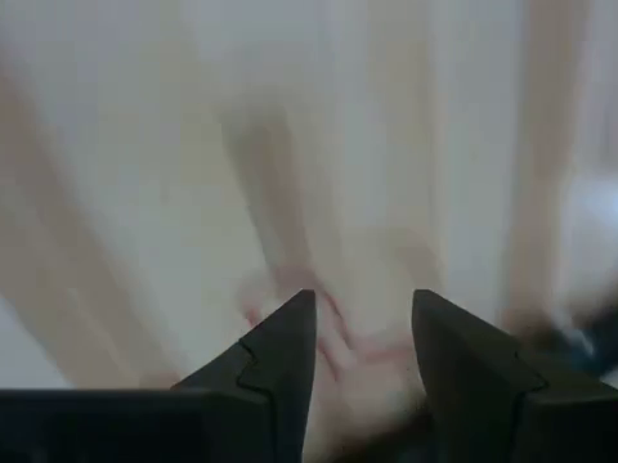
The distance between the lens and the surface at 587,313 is thirty-one centimetres.
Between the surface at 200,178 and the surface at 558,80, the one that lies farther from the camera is the surface at 558,80.
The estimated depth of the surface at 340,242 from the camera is twenty centimetres.
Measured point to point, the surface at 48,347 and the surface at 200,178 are nine centimetres apart.
